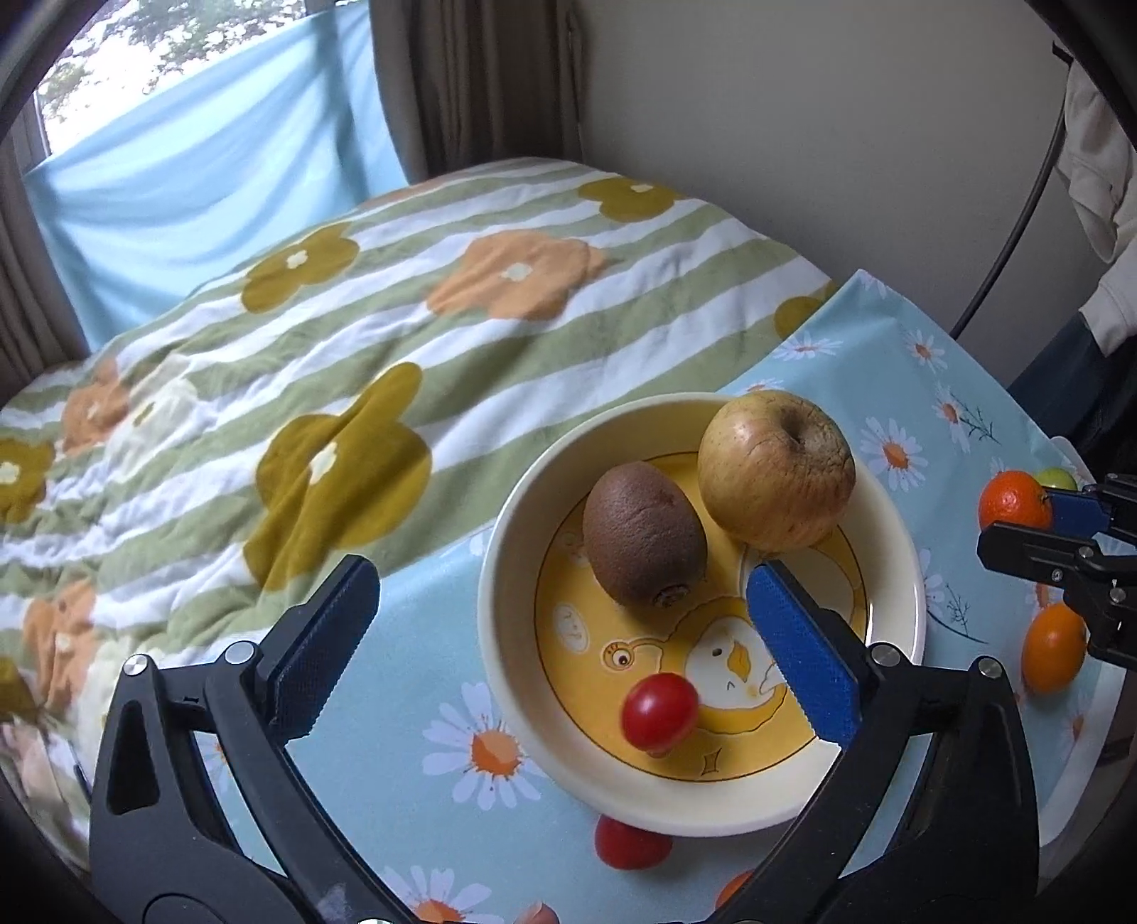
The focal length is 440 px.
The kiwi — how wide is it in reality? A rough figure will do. 2 inches, roughly.
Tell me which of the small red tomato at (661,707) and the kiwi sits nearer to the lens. The closer one is the small red tomato.
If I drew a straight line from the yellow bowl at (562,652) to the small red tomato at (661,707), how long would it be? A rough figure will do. Best guess: 2 inches.
